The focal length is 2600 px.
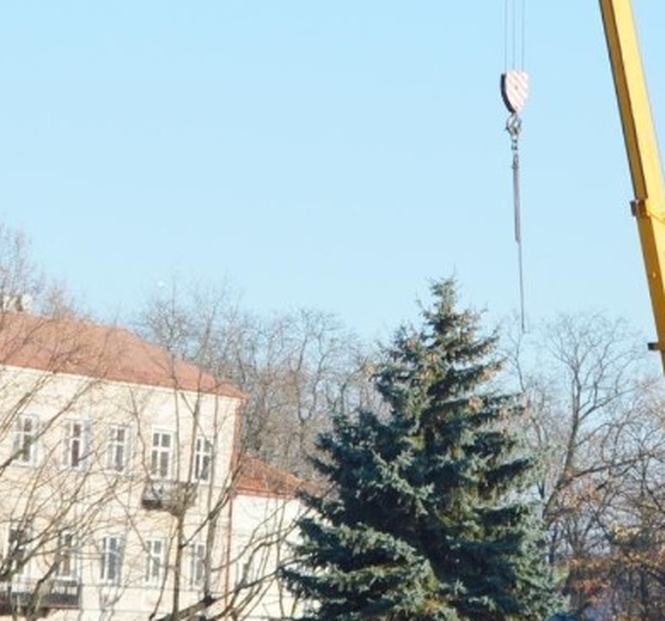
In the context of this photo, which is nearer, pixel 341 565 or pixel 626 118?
pixel 626 118

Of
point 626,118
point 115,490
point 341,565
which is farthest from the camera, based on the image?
point 115,490

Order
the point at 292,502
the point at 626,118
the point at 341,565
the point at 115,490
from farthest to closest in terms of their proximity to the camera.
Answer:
the point at 292,502 > the point at 115,490 > the point at 341,565 > the point at 626,118

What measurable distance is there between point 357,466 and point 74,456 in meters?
20.9

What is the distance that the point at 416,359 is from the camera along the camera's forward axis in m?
51.1

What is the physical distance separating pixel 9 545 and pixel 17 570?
14.8 feet

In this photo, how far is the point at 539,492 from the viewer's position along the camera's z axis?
66.9m

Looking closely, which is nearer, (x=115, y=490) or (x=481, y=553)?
(x=481, y=553)

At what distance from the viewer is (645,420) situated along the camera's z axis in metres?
78.6

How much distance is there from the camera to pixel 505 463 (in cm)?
5056

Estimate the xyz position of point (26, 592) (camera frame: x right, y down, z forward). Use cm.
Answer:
(-822, 759, 7100)

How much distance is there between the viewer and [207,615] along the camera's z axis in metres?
76.5

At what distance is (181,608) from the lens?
253 ft

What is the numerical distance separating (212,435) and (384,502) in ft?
83.3

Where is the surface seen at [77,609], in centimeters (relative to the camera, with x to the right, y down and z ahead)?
(-714, 840, 7403)

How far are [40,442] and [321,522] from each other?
64.2 feet

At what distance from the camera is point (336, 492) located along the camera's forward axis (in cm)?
5313

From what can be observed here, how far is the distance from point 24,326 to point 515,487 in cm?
1947

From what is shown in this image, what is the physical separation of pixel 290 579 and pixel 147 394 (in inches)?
927

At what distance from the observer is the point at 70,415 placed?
6987cm

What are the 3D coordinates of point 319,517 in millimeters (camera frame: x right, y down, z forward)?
(-250, 4144, 52353)

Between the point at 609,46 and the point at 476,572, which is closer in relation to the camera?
the point at 609,46

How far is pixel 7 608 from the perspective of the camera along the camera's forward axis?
69.9 meters
